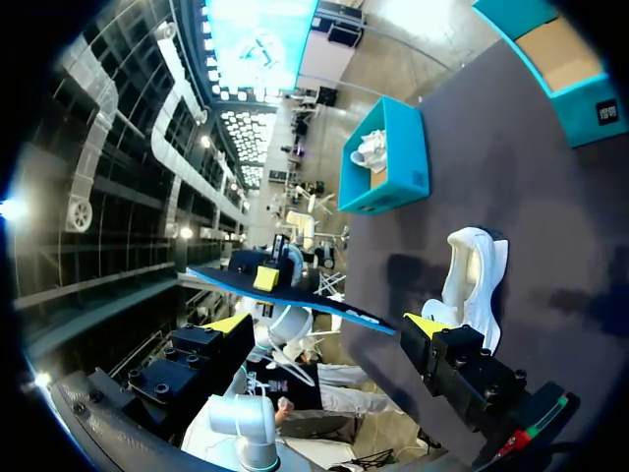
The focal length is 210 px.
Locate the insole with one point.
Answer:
[324,306]

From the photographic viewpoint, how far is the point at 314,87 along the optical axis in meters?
4.76

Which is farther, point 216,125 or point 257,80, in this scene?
point 216,125

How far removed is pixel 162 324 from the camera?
4.60 meters

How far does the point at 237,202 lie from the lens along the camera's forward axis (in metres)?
7.29

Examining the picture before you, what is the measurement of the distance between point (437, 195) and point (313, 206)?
364.6cm

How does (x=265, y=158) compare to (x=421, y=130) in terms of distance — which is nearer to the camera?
(x=421, y=130)

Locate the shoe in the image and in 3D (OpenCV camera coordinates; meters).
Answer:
(472,280), at (0.264, 0.071, 0.309)

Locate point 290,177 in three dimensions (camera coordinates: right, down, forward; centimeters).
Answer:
(-129.6, -220.7, 678.5)

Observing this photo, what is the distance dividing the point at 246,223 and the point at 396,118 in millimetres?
7681

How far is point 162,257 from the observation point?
5014 millimetres

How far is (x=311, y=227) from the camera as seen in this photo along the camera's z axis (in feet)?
10.01

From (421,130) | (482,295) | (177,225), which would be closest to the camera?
(482,295)

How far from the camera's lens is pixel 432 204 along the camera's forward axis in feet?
1.61

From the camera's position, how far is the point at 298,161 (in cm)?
682.0

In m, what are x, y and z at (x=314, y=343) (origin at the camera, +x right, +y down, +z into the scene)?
(-0.292, 2.089, 3.889)

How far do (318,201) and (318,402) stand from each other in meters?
3.68

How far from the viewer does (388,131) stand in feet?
1.57

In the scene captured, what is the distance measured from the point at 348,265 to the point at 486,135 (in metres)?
0.84
